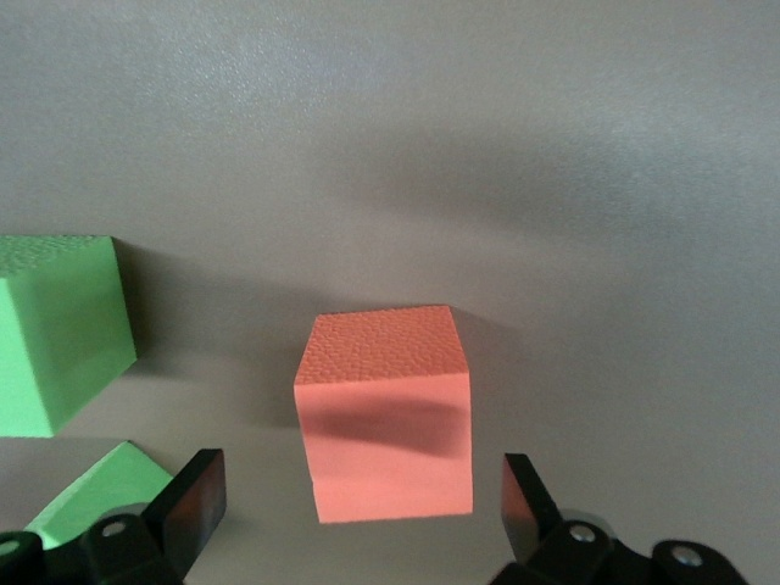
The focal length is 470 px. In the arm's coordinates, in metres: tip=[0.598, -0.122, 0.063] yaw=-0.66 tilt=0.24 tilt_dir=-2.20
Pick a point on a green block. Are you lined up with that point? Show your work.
Green block: pixel (56, 329)
Where the gripper would land: (365, 462)
Error right in the picture: about -0.110 m
Error up in the picture: about 0.049 m
Picture right, in the arm's axes = (cos(yaw), sin(yaw)) = (cos(-0.66), sin(-0.66)) = (0.790, -0.613)
Picture up, in the arm's axes = (-sin(yaw), cos(yaw)) = (0.613, 0.790)
Move = error right * picture right + error up * picture up = -0.110 * (0.790, -0.613) + 0.049 * (0.613, 0.790) = (-0.057, 0.106) m
New position = tip + move = (0.598, -0.122) + (-0.057, 0.106) = (0.541, -0.016) m
Distance to move = sqrt((-0.057)^2 + 0.106^2) = 0.120 m
Lined up (within 0.02 m)? 0.120 >= 0.02, so no
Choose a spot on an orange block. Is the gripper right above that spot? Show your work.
Orange block: pixel (384, 414)
Where the gripper would land: (365, 462)
Error right in the picture: about 0.007 m
Error up in the picture: about 0.020 m
Picture right, in the arm's axes = (cos(yaw), sin(yaw)) = (cos(-0.66), sin(-0.66)) = (0.790, -0.613)
Picture up, in the arm's axes = (-sin(yaw), cos(yaw)) = (0.613, 0.790)
Move = error right * picture right + error up * picture up = 0.007 * (0.790, -0.613) + 0.020 * (0.613, 0.790) = (0.018, 0.012) m
New position = tip + move = (0.598, -0.122) + (0.018, 0.012) = (0.616, -0.110) m
Distance to move = sqrt(0.018^2 + 0.012^2) = 0.022 m
Lined up (within 0.02 m)? 0.022 >= 0.02, so no
